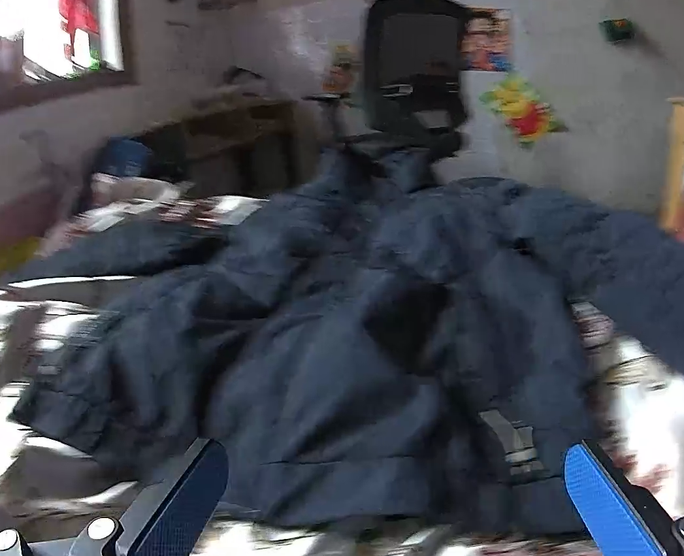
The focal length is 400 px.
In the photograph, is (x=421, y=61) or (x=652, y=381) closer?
(x=652, y=381)

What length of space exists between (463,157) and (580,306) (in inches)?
72.05

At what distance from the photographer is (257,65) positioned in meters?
1.963

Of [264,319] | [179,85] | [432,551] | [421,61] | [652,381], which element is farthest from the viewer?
[179,85]

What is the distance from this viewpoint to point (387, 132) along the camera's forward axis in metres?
1.245

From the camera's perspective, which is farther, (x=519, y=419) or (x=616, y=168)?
(x=616, y=168)

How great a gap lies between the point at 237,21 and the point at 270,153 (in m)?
0.819

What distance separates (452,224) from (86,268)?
51.3cm

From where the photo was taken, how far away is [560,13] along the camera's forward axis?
1507 millimetres

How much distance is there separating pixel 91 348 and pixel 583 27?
7.603 feet

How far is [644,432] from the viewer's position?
209mm

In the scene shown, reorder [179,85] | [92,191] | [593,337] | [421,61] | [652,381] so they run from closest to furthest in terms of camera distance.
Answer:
[652,381] → [593,337] → [92,191] → [421,61] → [179,85]

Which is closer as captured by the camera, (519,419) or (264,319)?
(519,419)

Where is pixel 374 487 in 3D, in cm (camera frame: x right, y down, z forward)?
(1.6, 12.1, 21.2)

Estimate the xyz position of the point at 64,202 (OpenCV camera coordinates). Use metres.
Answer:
(-0.824, -0.244, 0.965)

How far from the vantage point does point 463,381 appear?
0.966ft

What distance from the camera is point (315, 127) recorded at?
2.079 m

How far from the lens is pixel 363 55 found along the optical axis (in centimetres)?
109.4

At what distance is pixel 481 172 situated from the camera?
2.009m

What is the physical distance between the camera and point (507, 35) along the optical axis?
1.648m

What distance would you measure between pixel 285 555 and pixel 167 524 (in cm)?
17.6

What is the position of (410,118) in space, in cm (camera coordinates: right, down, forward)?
(20.8, -52.3, 122.5)

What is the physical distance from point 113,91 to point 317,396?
1508 mm
